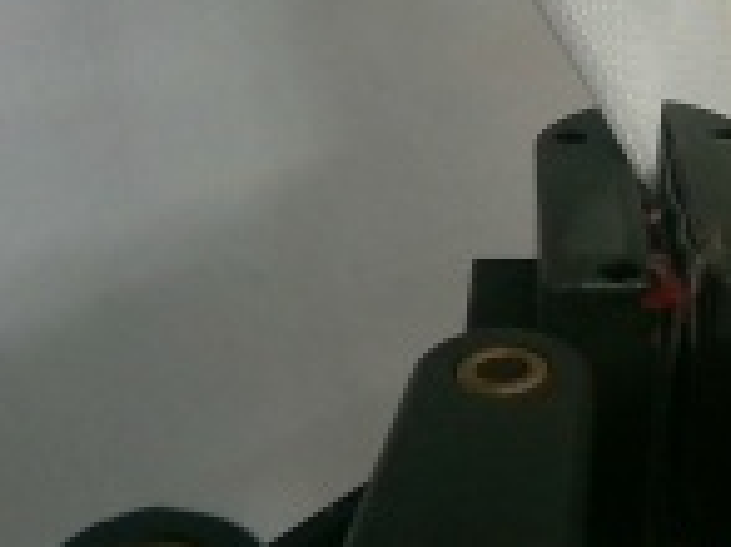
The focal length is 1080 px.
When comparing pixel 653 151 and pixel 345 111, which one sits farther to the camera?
pixel 345 111

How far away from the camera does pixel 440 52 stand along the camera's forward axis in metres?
0.163

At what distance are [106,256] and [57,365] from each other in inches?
0.54

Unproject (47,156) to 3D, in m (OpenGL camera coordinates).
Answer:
(-0.036, 0.014, -0.131)

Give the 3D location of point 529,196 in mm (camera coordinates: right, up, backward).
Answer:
(25, 12, -165)

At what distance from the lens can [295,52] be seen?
0.151m

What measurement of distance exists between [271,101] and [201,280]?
2.8 cm

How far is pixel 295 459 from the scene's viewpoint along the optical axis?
0.133m

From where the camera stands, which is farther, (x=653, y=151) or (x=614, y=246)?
(x=653, y=151)

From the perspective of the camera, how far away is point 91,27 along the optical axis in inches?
5.42

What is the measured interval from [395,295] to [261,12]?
4.3 cm

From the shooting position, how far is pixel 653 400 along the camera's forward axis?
8.4cm

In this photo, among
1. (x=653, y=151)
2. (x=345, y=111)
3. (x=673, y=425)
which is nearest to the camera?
(x=673, y=425)

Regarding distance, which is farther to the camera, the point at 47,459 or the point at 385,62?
the point at 385,62

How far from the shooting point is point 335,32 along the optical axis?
0.510 feet

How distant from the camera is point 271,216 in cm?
14.2

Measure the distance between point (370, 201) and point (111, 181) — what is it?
35 mm

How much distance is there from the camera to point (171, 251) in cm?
13.4

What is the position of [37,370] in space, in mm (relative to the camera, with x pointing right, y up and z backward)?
(-34, -10, -123)

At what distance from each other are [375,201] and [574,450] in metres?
0.087

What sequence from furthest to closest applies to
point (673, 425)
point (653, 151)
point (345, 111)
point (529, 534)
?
1. point (345, 111)
2. point (653, 151)
3. point (673, 425)
4. point (529, 534)

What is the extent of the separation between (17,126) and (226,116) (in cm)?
2.6

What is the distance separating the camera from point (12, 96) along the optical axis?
13.1 cm
